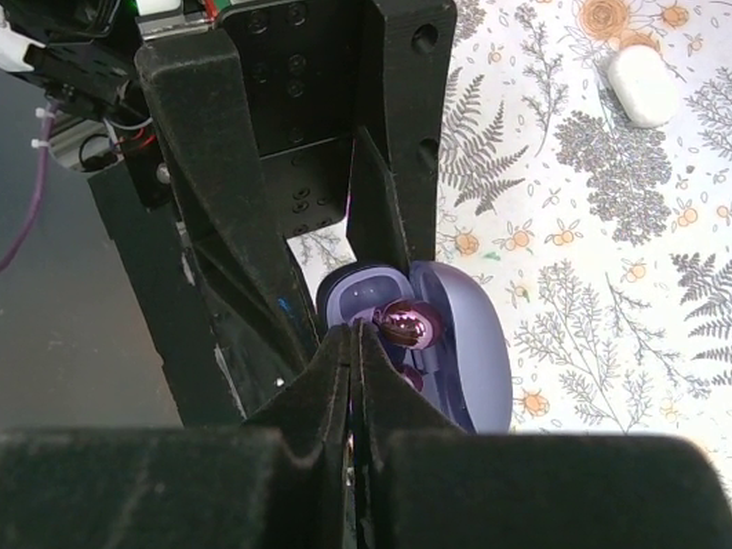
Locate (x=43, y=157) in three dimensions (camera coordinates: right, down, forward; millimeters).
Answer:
(-308, -111, 506)

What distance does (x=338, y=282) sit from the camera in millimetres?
152

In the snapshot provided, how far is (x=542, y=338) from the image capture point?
0.439 m

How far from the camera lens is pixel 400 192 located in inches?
6.23

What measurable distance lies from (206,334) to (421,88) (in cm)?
37.9

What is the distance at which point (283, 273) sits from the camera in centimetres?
15.1

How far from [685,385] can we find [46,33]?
1.571 feet

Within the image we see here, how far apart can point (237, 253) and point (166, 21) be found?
0.060 m

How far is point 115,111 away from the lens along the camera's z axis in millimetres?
417

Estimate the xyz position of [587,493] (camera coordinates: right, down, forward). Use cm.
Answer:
(1.3, 1.3, 3.3)

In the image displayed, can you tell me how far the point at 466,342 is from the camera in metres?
0.141

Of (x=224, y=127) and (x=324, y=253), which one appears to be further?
(x=324, y=253)

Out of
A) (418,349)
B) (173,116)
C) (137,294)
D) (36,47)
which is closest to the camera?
(173,116)

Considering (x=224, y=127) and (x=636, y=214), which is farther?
(x=636, y=214)

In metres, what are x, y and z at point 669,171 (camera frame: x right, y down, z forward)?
(0.243, -0.083, 0.434)

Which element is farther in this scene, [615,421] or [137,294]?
[137,294]

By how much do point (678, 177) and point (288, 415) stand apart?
44.8 cm

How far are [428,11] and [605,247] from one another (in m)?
0.354

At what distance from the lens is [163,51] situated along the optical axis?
117 millimetres

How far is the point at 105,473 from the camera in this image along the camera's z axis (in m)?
0.033

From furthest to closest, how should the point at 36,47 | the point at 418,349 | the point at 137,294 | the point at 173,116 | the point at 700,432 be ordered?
the point at 137,294, the point at 700,432, the point at 36,47, the point at 418,349, the point at 173,116

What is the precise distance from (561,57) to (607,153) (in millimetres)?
90

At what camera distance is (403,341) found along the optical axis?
0.147m
